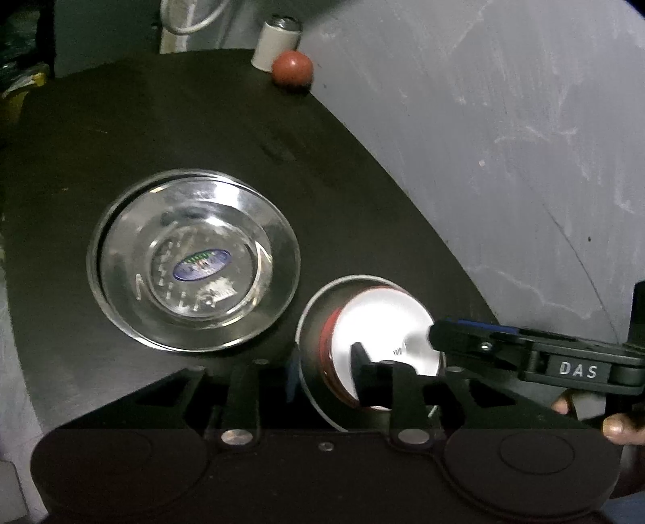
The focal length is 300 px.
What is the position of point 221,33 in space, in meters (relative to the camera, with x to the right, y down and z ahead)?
(-0.270, -0.650, 0.565)

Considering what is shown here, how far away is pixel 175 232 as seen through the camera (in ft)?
0.780

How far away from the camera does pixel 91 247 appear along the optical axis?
0.180 meters

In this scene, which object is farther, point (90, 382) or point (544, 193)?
point (544, 193)

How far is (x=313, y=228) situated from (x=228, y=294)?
0.126m

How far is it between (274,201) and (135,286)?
0.561ft

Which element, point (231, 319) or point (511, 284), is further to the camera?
point (511, 284)

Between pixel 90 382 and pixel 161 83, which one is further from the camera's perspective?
pixel 161 83

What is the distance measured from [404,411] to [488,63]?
14.43 inches

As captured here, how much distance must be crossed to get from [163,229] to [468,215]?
346mm

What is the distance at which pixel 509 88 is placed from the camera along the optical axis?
0.236 meters

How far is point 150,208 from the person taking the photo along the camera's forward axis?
0.224 meters

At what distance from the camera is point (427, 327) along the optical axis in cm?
19.6

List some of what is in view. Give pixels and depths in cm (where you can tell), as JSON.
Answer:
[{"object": "steel bowl", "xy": [312, 322]}, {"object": "black round table", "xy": [363, 181], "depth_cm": 39.0}, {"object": "white cylinder", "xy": [276, 42], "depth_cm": 39.0}, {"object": "red ball", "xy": [292, 68], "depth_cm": 38.8}]

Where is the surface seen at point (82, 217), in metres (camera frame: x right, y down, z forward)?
(-0.228, -0.056, 0.212)

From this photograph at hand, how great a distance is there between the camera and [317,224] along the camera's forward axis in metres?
0.324

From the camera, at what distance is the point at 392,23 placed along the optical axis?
0.956ft

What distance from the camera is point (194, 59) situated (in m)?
0.378
